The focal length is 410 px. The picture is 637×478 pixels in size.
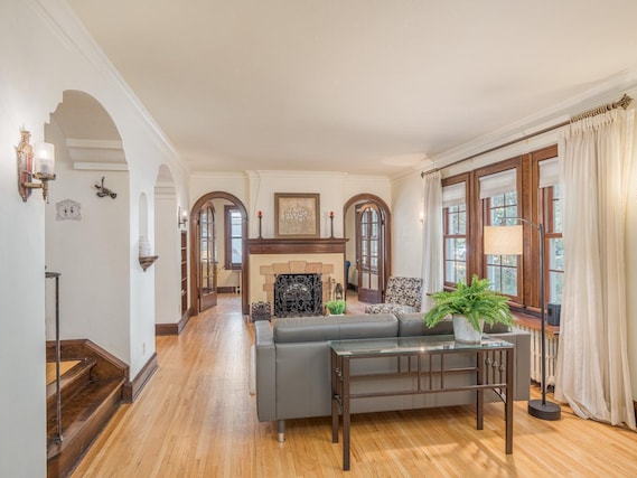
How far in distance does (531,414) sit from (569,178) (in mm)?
2050

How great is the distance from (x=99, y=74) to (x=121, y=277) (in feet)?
5.50

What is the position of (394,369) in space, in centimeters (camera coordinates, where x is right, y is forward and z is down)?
(57, 303, 98)

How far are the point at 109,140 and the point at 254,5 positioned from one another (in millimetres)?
1921

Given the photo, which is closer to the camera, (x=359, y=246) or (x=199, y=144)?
(x=199, y=144)

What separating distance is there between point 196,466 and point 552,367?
3.25 m

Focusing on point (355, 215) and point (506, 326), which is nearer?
point (506, 326)

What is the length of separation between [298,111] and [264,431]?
9.44 ft

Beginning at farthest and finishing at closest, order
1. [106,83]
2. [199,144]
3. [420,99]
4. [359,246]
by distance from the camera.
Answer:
[359,246] → [199,144] → [420,99] → [106,83]

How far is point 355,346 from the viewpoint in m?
2.88

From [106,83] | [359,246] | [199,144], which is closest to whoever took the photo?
[106,83]

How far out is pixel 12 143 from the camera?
1886mm

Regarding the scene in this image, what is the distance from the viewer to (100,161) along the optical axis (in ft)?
11.7

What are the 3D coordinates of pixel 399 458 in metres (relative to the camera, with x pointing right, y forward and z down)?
(0.54, 2.72, 1.48)

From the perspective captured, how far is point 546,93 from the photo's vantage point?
351 cm

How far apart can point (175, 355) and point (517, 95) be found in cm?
477

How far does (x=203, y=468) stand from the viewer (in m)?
2.62

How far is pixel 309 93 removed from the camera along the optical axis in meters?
3.50

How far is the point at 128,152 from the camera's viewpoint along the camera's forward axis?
3593 millimetres

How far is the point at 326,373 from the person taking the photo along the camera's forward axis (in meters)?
3.01

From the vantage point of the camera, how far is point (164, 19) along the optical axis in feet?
7.63

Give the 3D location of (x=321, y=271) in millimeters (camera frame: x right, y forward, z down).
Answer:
(63, 7640, 613)
